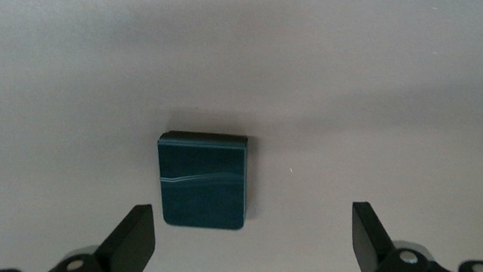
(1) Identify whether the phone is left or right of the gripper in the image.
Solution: left
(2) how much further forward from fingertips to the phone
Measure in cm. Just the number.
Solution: 11.0
